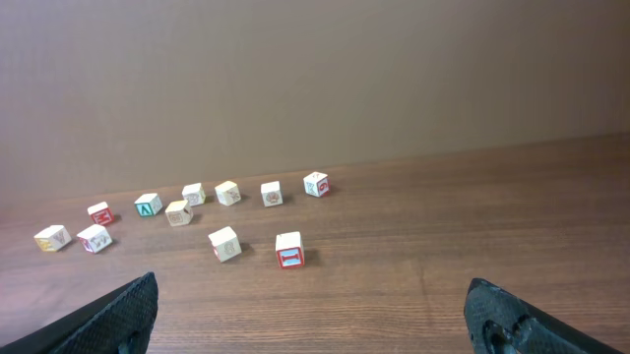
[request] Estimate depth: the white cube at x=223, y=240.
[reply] Close to 409 mm.
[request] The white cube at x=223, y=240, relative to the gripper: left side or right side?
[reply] The white cube at x=223, y=240? left.
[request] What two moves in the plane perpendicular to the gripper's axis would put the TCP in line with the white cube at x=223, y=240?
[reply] Go 114 mm left and 173 mm down.
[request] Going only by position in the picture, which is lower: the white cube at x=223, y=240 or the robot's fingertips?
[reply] In the picture, the robot's fingertips appear lower than the white cube at x=223, y=240.
